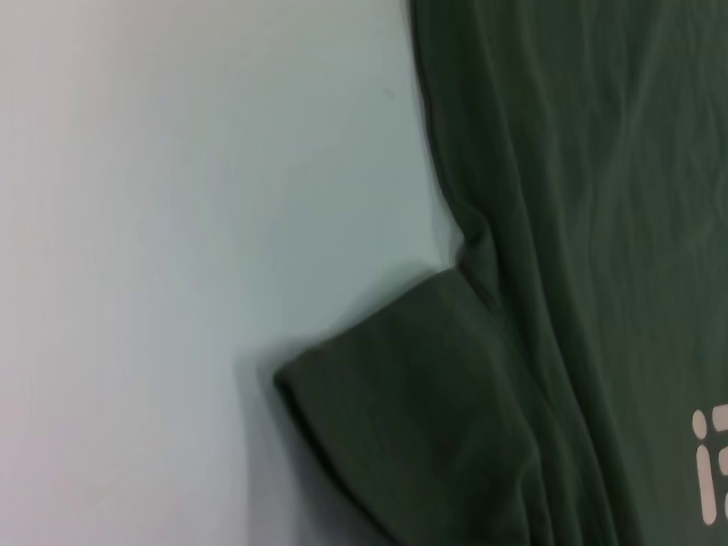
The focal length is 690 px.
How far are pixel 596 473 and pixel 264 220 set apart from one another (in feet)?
0.490

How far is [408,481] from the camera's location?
208 millimetres

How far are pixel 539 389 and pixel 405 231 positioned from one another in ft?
0.246

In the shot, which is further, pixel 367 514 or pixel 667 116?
pixel 667 116

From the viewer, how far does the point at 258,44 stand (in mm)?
205

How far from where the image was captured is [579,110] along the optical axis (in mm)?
308

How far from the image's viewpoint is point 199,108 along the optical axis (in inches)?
7.38

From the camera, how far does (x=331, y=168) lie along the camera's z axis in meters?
0.214

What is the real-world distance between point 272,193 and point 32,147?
64 mm

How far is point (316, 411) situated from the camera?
19.0cm

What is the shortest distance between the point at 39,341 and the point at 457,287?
0.133 metres

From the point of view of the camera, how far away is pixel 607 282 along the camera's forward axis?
294 millimetres

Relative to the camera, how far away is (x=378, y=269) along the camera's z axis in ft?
0.718

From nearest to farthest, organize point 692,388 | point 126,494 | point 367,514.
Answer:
point 126,494 < point 367,514 < point 692,388

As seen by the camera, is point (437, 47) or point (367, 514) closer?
point (367, 514)

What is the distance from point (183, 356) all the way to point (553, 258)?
147mm

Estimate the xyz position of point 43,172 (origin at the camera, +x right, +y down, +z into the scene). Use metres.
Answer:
(-0.070, -0.024, 0.157)

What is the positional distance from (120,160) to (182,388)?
57 millimetres

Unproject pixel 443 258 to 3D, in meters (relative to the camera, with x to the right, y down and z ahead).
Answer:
(0.030, -0.006, 0.240)

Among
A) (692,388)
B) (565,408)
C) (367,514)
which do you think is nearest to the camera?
(367,514)

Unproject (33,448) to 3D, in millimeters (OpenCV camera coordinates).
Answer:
(-66, 35, 144)

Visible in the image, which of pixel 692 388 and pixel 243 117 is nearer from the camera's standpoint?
pixel 243 117

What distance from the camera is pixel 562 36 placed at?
0.314m
